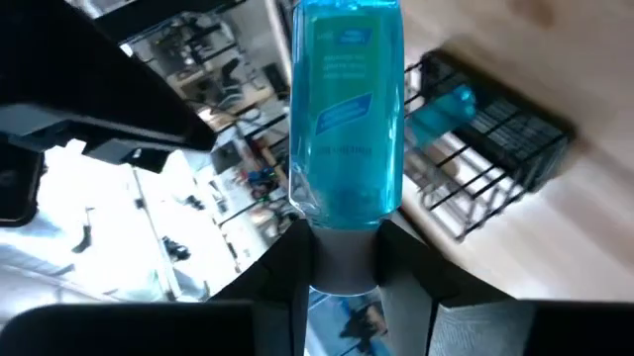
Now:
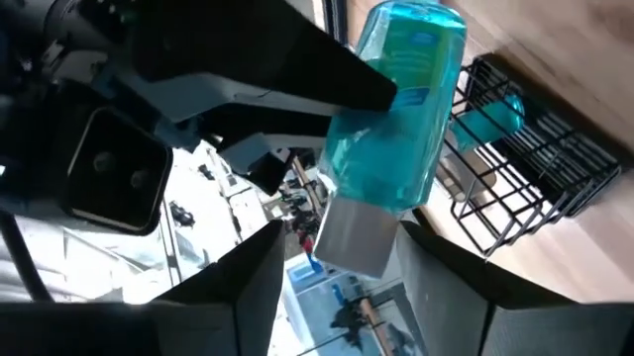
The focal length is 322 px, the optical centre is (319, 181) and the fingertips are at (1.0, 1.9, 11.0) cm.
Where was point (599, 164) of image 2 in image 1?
[547, 138]
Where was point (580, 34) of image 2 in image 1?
[506, 23]
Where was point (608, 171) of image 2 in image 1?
[556, 144]
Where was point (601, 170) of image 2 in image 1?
[549, 143]
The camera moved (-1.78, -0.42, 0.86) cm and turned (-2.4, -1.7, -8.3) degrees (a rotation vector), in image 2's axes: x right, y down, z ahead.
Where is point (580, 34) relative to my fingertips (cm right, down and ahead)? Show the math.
Match in image 1: (506, 23)
Lens distortion: small
With the camera's turn undone = (506, 23) rotated by (2.4, 1.7, 8.3) degrees = (546, 34)
Disparity in x = 546 - 580 = -34 px
Pixels from centre = 546 - 319 = 227 px
Depth = (focal length * move right - pixels from centre * move ahead) / disparity = (322 * (-1.78) - 227 * 0.86) / (-34) = (-573.16 - 195.22) / (-34) = -768.38 / (-34) = 22.6 cm
Right of the camera ~ 18.6 cm
Down from the camera ~ -10.5 cm
From the fingertips = (right, down, depth) - fingertips = (18.6, -10.5, 22.6) - (1.0, 1.9, 11.0) = (17.6, -12.4, 11.6) cm
Would closing now pinch that exact spot? no
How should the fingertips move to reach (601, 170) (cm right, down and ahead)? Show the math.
Match in image 1: (549, 143)
Lens distortion: small
With the camera's turn undone = (549, 143) rotated by (2.4, 1.7, 8.3) degrees = (569, 164)
Disparity in x = 569 - 601 = -32 px
Pixels from centre = 569 - 319 = 250 px
Depth = (focal length * move right - pixels from centre * move ahead) / disparity = (322 * (-1.78) - 250 * 0.86) / (-32) = (-573.16 - 215) / (-32) = -788.16 / (-32) = 24.6 cm
Right of the camera ~ 21.9 cm
Down from the camera ~ -0.8 cm
From the fingertips = (right, down, depth) - fingertips = (21.9, -0.8, 24.6) - (1.0, 1.9, 11.0) = (20.9, -2.7, 13.6) cm
Would closing now pinch that exact spot? no
